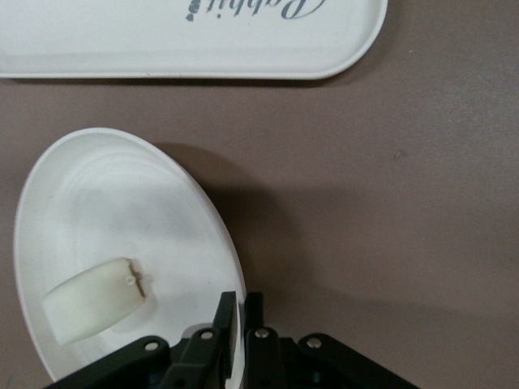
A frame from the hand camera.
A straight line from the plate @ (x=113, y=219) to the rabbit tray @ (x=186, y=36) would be 0.127 meters long.
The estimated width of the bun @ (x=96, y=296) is 0.037 meters.
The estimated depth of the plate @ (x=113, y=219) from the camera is 0.210 meters.
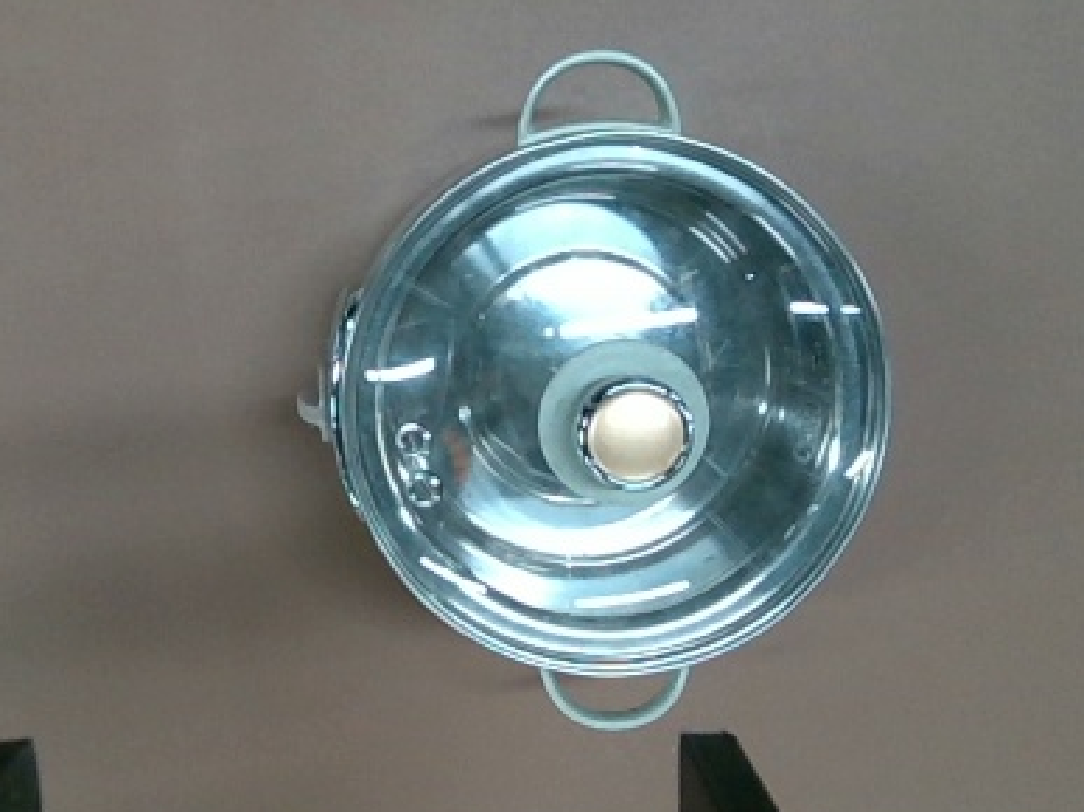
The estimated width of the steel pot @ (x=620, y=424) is 0.242 meters.
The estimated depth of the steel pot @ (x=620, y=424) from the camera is 0.422 meters.
